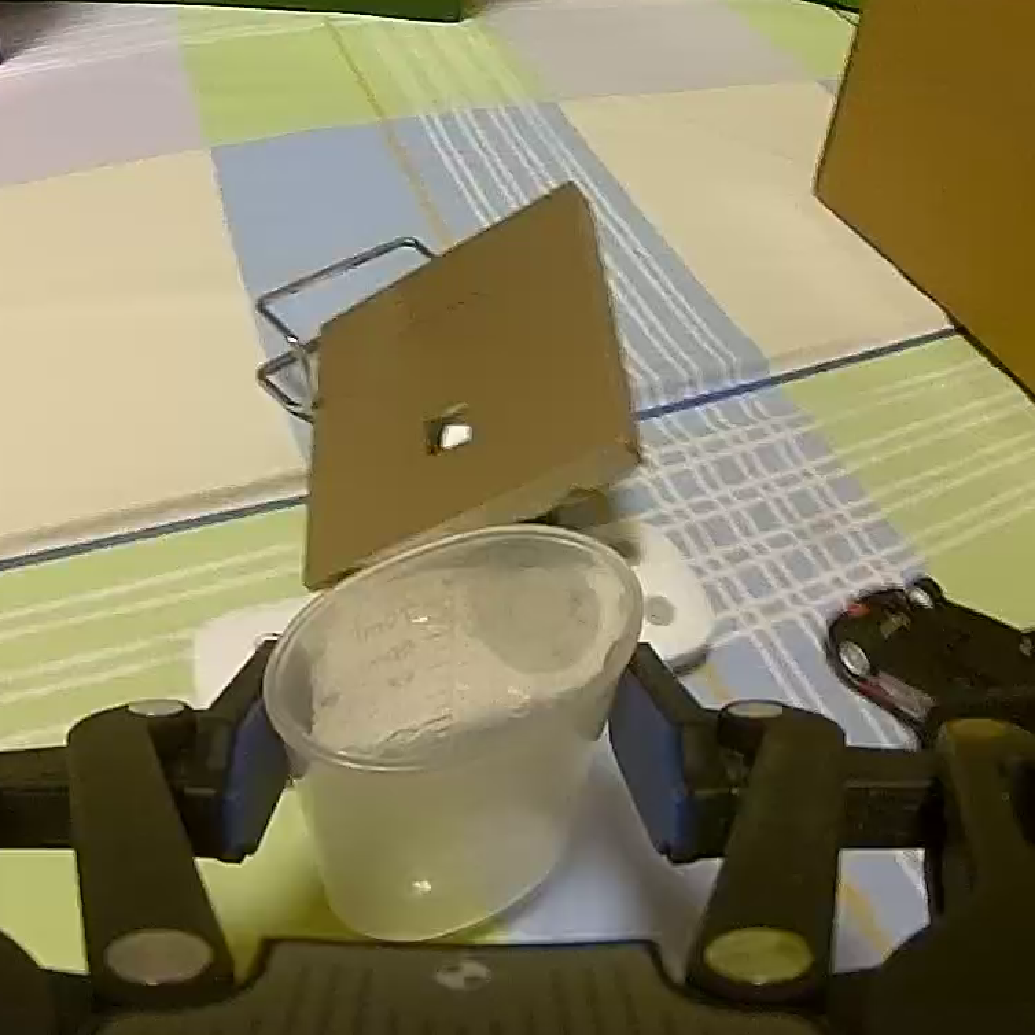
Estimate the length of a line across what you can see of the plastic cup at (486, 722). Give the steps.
Physical size ≈ 4.3 cm
Opposite edges: (297, 784), (617, 680)
Apparent size = √((617 − 297)² + (784 − 680)²) = 336 px
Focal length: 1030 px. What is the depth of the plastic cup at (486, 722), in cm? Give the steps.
Depth = focal length × physical size / apparent size = 1030 × 4.3 / 336 = 13.2 cm
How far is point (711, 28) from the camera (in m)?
0.490
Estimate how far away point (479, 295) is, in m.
0.253
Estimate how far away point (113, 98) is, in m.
0.393
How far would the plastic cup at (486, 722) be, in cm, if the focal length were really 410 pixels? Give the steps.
Depth = focal length × physical size / apparent size = 410 × 4.3 / 336 = 5.2 cm
